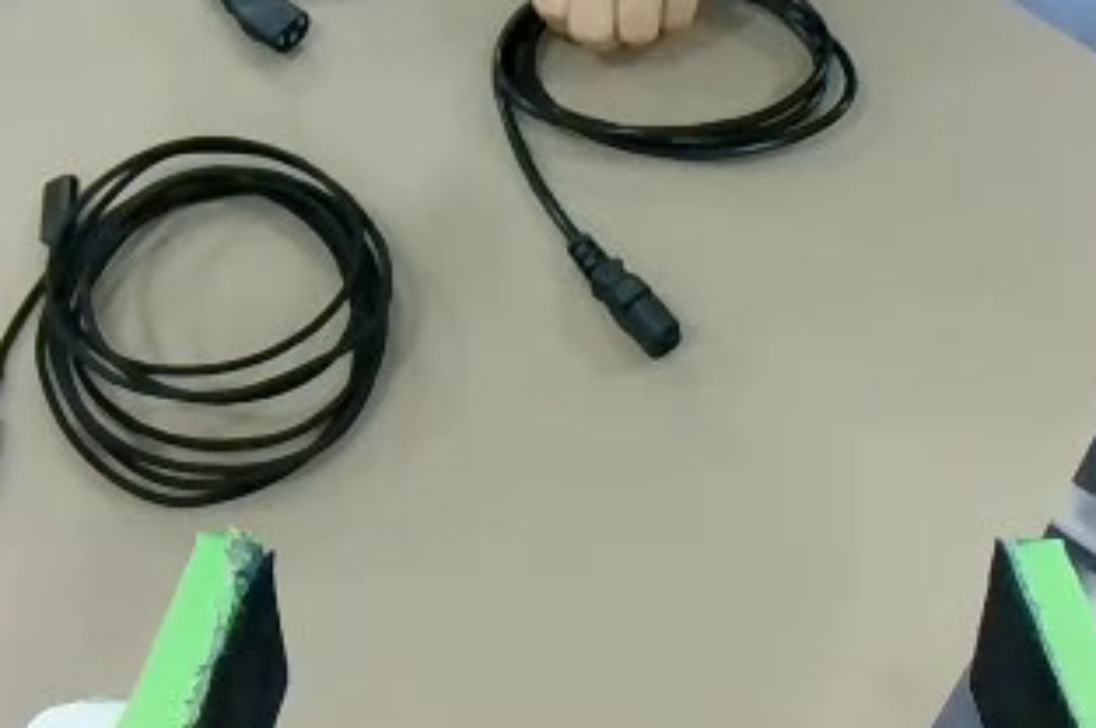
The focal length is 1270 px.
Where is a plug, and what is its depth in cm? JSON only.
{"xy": [625, 295], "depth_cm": 52.0}
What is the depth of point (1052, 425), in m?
0.531
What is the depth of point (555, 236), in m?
0.556
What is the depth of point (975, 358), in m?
0.542
